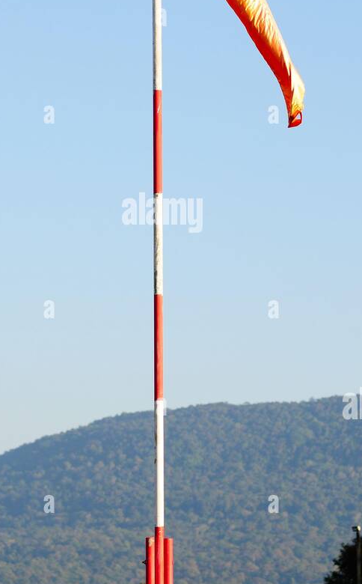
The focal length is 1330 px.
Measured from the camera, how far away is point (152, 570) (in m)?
19.7

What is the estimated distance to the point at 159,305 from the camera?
2036 centimetres

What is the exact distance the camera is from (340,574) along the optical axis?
66.4m

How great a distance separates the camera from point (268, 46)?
21.9m

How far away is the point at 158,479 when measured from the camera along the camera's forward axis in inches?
795
